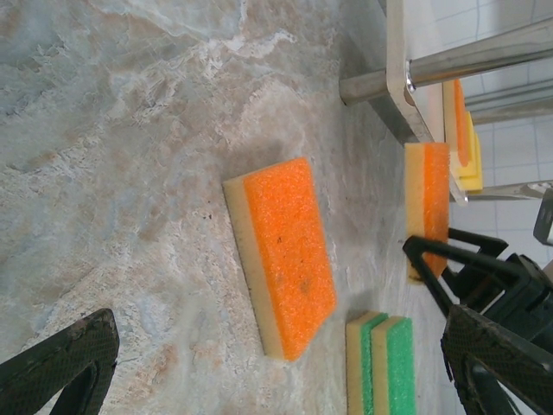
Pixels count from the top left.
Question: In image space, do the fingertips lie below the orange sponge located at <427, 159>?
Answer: yes

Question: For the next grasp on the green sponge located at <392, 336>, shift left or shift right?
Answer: right

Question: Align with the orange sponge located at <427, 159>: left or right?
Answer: right

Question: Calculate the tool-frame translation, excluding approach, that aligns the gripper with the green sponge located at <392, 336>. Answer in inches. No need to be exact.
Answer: 4 inches to the right, 7 inches down

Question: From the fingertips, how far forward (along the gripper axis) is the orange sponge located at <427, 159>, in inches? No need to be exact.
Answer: 7 inches

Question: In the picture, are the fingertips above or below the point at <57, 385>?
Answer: above

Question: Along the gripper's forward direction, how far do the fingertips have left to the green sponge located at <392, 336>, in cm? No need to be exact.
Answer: 15 centimetres

